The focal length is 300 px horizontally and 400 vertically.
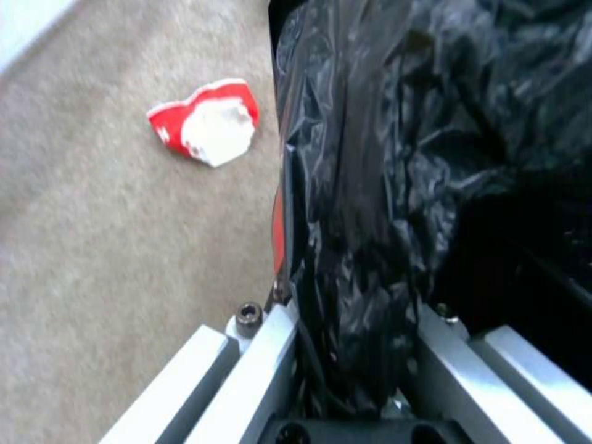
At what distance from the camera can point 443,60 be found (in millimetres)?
63

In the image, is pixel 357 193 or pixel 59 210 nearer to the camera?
pixel 357 193

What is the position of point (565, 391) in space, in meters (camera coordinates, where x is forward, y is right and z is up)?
(0.065, 0.060, -0.029)

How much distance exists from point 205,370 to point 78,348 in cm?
33.3

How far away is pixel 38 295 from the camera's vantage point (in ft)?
1.091

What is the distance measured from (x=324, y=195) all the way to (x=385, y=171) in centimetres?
1.7

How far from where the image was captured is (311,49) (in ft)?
0.280

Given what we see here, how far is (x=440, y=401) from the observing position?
0.074 meters

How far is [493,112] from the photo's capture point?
0.066 meters

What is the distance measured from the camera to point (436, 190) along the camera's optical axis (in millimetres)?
68

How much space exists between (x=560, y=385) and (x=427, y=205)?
0.138 ft

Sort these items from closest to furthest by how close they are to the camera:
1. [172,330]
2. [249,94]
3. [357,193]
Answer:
1. [357,193]
2. [172,330]
3. [249,94]

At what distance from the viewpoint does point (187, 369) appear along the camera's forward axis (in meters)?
0.072

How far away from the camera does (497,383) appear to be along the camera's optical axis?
0.218ft

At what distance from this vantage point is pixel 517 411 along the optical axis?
6.1 centimetres

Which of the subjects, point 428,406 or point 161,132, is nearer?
point 428,406

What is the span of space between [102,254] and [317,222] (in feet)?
1.219

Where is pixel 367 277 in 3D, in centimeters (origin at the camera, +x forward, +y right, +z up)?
(7.3, 1.8, -1.1)

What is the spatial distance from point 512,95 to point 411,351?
2.06 inches

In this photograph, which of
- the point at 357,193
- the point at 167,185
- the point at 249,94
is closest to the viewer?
the point at 357,193

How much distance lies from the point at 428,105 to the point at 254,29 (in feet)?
1.979

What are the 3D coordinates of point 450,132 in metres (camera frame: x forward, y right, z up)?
(0.068, 0.036, 0.015)

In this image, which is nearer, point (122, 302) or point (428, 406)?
point (428, 406)
